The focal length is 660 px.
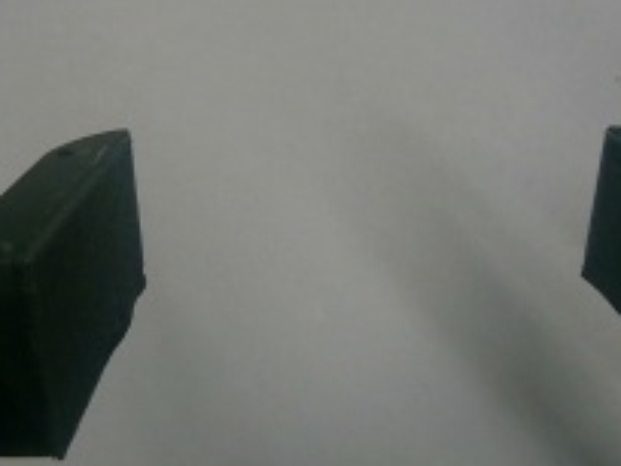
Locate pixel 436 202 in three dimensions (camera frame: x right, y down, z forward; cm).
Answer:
(3.0, -0.8, 15.9)

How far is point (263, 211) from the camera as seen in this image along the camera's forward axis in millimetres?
171

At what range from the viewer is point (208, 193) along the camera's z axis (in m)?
0.178

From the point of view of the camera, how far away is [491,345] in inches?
5.66

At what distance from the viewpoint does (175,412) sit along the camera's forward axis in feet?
0.522

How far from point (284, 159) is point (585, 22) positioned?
0.085 m

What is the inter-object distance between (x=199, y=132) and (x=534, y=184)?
91 mm

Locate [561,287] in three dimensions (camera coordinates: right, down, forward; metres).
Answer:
(0.054, 0.012, 0.144)

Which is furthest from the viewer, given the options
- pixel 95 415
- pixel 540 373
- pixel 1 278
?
pixel 95 415

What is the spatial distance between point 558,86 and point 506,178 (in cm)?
2.8

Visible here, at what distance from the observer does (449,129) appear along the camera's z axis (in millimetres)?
164

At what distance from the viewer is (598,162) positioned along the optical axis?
15.1 cm

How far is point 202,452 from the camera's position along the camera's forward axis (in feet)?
0.506

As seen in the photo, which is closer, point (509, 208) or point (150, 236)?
point (509, 208)

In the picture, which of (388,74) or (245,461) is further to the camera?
(388,74)

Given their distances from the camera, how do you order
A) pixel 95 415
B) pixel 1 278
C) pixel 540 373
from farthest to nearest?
pixel 95 415
pixel 540 373
pixel 1 278

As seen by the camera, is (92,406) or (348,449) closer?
(348,449)

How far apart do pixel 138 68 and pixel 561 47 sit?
0.122m

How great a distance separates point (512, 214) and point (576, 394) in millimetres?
41

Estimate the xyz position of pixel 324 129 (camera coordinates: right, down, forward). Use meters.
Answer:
(0.004, -0.028, 0.174)

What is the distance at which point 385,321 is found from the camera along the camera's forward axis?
6.00 inches

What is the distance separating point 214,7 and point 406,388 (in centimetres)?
12.7

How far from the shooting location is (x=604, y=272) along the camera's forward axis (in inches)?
4.14
